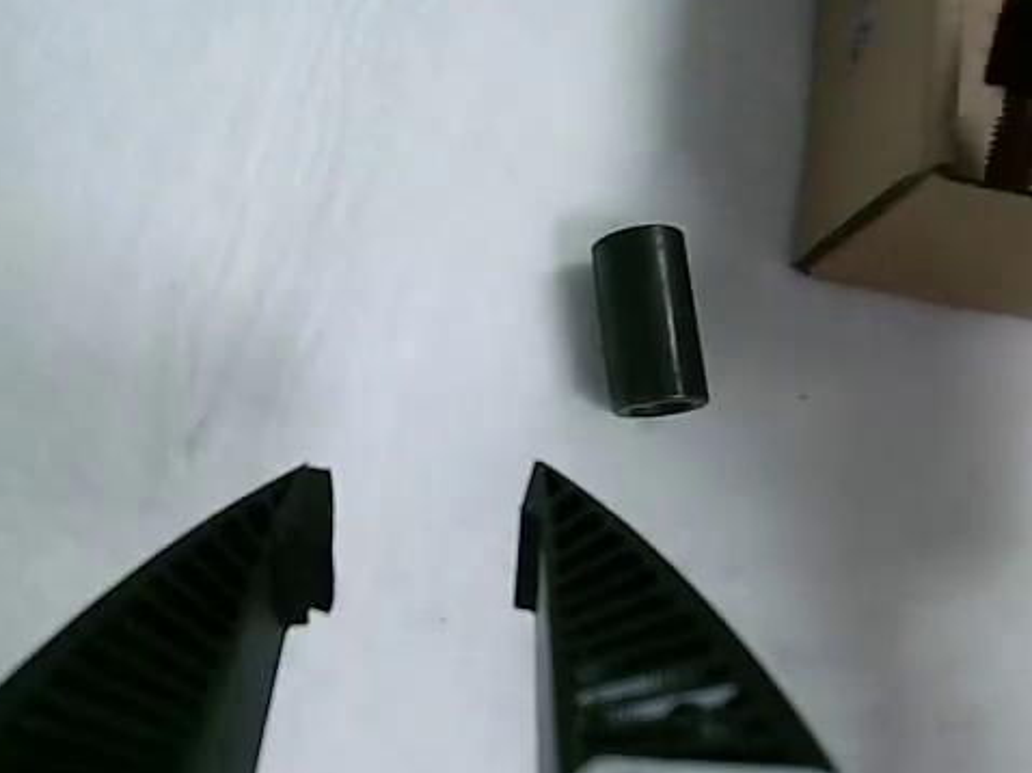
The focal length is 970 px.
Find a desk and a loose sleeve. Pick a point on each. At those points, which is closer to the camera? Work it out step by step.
Desk: pixel (16, 165), depth ~ 21.2 cm
Loose sleeve: pixel (650, 322), depth ~ 18.6 cm
Compare the depths: 18.6 < 21.2
Answer: loose sleeve
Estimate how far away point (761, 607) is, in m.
0.187
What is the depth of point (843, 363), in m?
0.202
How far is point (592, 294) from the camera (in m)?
0.205
